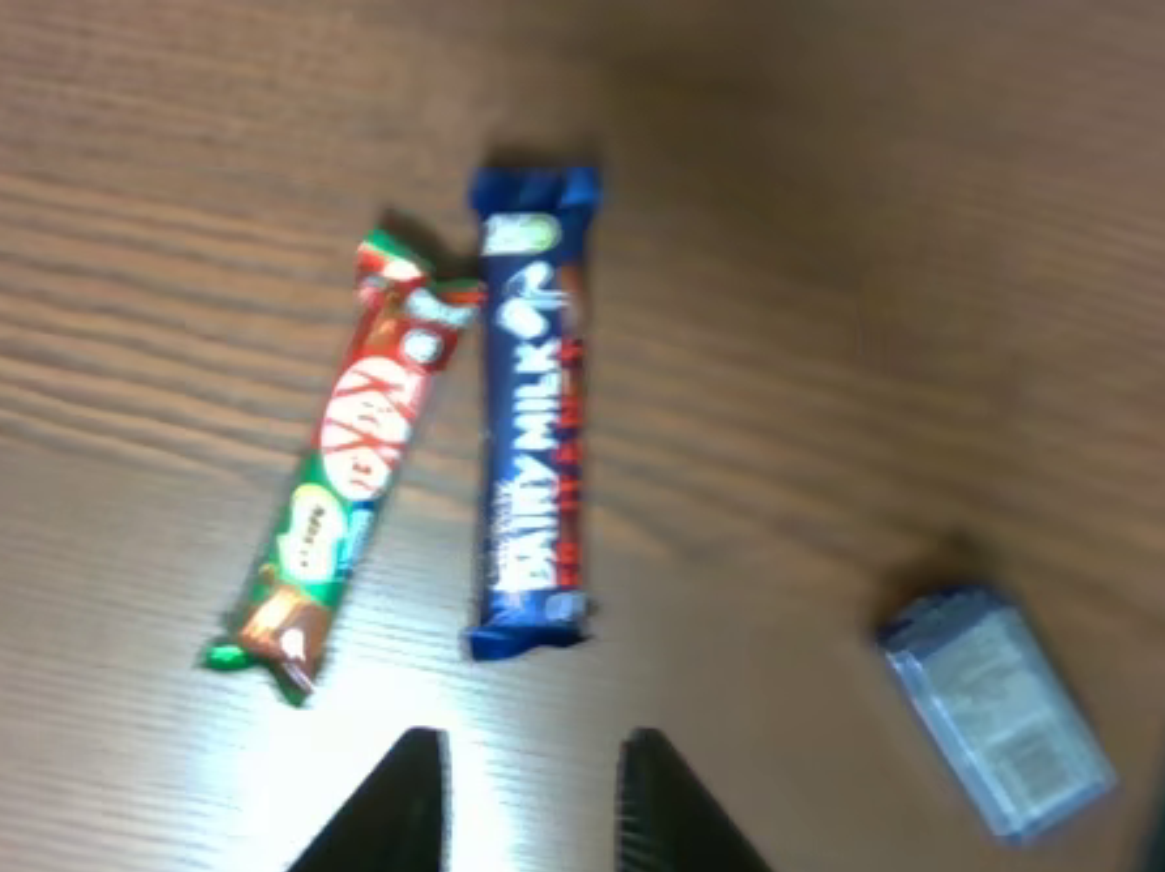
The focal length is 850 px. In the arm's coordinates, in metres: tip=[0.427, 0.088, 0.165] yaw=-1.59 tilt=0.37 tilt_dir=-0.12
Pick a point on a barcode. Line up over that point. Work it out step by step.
Barcode: at (1033, 768)
Where the gripper would land: (503, 537)
Error right in the image ≈ 0.165 m
Error up in the image ≈ -0.072 m
Image right, in the arm's axes = (cos(yaw), sin(yaw)) = (cos(-1.59), sin(-1.59)) = (-0.019, -1.000)
Image up, in the arm's axes = (-sin(yaw), cos(yaw)) = (1.000, -0.019)
Move = error right × image right + error up × image up = 0.165 × (-0.019, -1.000) + (-0.072) × (1.000, -0.019) = (-0.075, -0.164) m
Goal = tip + move = (0.427, 0.088) + (-0.075, -0.164) = (0.352, -0.076) m
Distance to move = √((-0.075)² + (-0.164)²) = 0.180 m
Lined up before the move (within 0.02 m)? 0.180 ≥ 0.02, so no
